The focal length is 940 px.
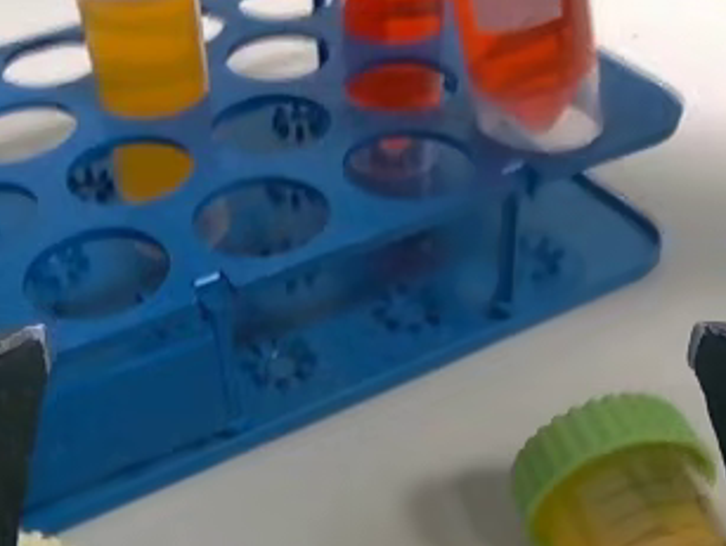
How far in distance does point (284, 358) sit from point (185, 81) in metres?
0.071

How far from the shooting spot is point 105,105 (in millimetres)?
227

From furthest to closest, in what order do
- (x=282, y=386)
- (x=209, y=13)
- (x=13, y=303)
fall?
1. (x=209, y=13)
2. (x=282, y=386)
3. (x=13, y=303)

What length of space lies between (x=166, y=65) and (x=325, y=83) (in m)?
0.040

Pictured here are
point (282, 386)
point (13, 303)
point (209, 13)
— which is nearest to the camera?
point (13, 303)

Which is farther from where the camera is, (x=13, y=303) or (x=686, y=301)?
(x=686, y=301)

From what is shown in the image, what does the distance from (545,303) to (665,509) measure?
0.261ft

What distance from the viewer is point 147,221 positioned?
0.189 m

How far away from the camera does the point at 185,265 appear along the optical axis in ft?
0.582

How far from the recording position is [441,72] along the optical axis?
0.241 metres

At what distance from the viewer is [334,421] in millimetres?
208

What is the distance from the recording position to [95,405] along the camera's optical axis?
17.5 cm

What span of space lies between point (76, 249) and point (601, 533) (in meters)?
0.114

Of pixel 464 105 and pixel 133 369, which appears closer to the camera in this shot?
pixel 133 369

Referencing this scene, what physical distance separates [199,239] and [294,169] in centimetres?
3.0

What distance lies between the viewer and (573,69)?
19.4 cm

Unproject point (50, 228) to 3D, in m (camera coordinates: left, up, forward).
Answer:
(0.064, 0.009, 0.189)

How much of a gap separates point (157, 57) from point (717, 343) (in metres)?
0.157

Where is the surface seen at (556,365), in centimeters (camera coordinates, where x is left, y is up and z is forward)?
(-4.4, -2.1, 21.9)

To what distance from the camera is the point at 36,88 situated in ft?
0.781

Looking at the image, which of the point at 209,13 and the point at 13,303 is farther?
the point at 209,13

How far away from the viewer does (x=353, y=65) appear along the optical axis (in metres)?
0.242

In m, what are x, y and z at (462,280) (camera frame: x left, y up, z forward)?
(-0.024, -0.002, 0.235)
